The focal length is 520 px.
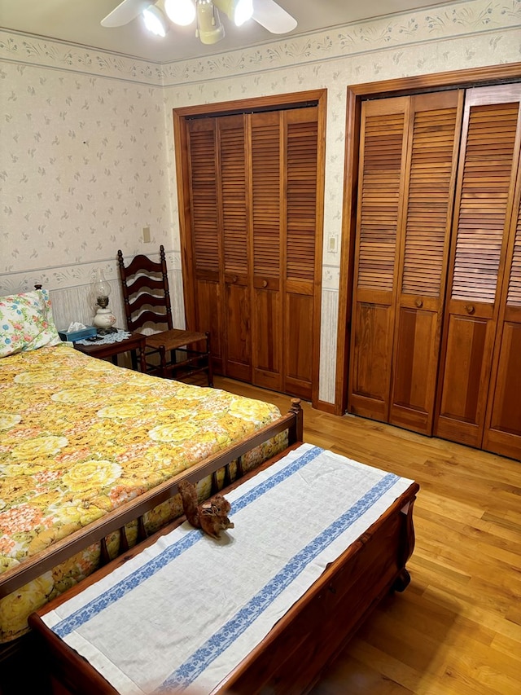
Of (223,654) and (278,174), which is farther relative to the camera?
(278,174)

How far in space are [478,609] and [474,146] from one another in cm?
230

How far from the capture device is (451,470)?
9.78ft

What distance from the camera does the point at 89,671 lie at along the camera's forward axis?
1220 millimetres

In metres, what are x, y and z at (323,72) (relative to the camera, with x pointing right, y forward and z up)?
(0.40, 3.25, 1.72)

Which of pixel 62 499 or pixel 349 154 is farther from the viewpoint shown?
pixel 349 154

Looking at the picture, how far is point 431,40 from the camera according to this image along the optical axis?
111 inches

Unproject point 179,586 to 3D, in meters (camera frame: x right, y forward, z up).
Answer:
(-0.23, 1.47, -0.67)

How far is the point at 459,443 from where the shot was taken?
10.7 feet

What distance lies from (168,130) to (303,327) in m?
1.93

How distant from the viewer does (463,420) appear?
322cm

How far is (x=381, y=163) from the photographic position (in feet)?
10.5

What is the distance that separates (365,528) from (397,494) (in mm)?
262

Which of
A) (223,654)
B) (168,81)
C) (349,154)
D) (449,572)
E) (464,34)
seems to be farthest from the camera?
(168,81)

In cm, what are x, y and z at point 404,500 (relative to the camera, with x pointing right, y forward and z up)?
(53, 190, -56)

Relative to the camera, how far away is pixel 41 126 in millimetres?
3316

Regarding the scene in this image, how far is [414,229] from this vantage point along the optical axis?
3.15m

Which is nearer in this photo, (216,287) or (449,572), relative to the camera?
(449,572)

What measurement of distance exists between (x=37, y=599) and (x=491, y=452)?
2650 mm

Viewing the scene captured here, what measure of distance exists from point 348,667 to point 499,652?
1.79ft

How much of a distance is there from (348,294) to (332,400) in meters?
0.78

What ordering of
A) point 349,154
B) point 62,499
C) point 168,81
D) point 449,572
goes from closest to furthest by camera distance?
1. point 62,499
2. point 449,572
3. point 349,154
4. point 168,81

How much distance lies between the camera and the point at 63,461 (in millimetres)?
1886
